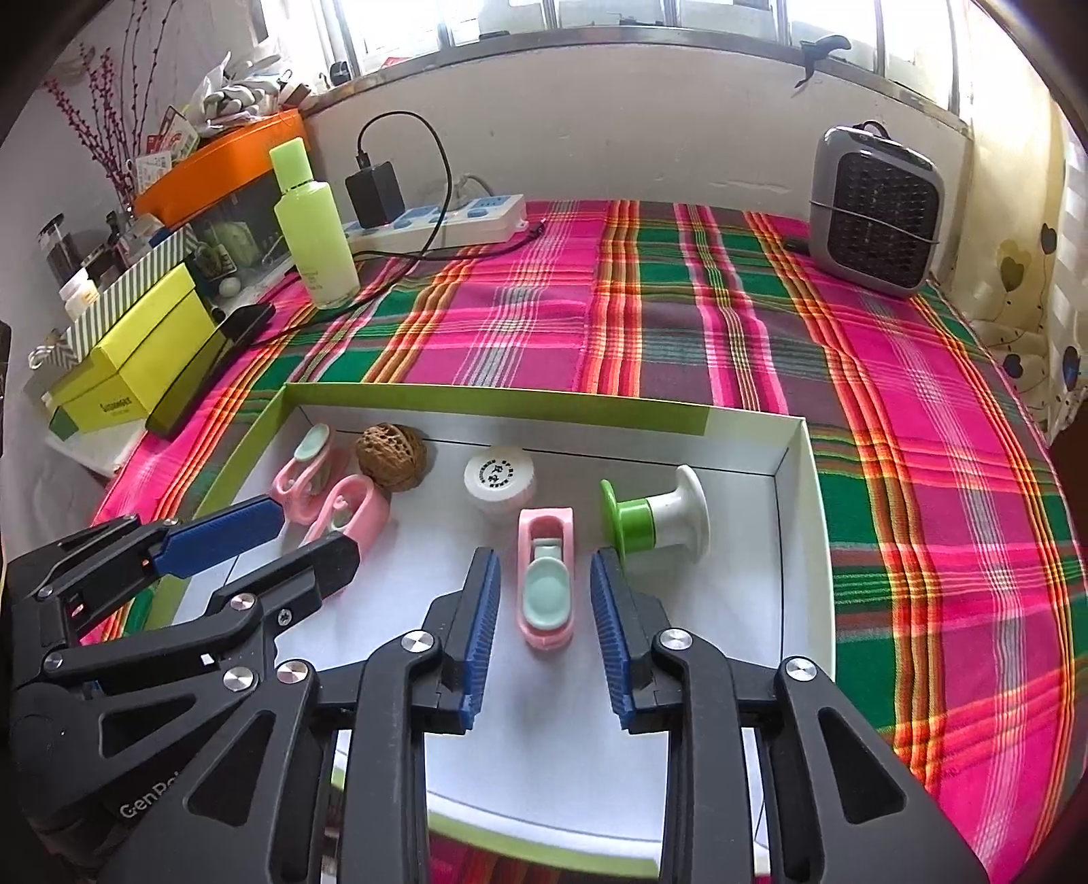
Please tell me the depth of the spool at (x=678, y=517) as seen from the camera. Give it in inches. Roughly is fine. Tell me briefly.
Looking through the camera, the spool at (x=678, y=517) is about 5 in away.
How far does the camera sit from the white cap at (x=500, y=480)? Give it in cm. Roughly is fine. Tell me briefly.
The depth of the white cap at (x=500, y=480) is 15 cm.
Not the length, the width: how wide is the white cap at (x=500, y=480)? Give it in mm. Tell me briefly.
The width of the white cap at (x=500, y=480) is 26 mm.
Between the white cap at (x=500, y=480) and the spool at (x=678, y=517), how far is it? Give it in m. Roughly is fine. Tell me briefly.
The spool at (x=678, y=517) and the white cap at (x=500, y=480) sit about 0.06 m from each other.
